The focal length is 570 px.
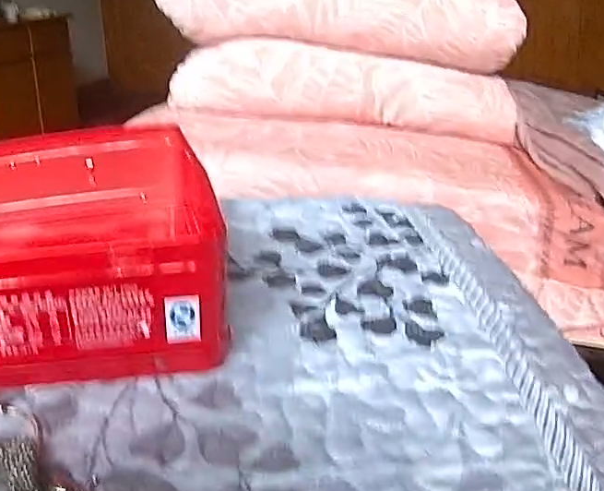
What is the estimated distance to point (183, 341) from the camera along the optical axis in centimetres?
24.6

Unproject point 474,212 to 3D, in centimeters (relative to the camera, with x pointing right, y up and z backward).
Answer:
(24.7, 5.2, -78.1)

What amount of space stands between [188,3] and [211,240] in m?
0.836

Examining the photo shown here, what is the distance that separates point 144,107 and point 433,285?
344.5cm

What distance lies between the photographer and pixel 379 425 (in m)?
0.233

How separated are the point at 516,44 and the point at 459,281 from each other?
2.340ft

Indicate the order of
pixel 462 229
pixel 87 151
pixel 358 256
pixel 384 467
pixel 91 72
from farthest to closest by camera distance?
pixel 91 72 > pixel 462 229 > pixel 87 151 > pixel 358 256 > pixel 384 467

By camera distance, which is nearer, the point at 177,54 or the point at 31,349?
the point at 31,349

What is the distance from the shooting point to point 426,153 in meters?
0.891

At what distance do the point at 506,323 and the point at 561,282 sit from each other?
0.538 metres

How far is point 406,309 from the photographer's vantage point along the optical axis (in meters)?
0.325

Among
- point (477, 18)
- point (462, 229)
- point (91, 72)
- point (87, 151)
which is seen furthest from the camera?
point (91, 72)

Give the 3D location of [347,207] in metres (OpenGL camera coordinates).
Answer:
(0.037, 0.031, -0.459)

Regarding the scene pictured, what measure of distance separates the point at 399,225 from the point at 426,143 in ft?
1.735

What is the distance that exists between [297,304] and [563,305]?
618 millimetres

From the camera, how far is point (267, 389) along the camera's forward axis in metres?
0.250

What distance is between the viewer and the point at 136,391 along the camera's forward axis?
240mm

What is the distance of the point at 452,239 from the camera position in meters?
0.425

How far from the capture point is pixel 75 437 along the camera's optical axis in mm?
209

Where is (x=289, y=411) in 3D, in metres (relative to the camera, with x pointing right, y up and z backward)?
(-0.004, -0.070, -0.237)

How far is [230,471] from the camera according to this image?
20.2 centimetres

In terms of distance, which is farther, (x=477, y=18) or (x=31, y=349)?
(x=477, y=18)
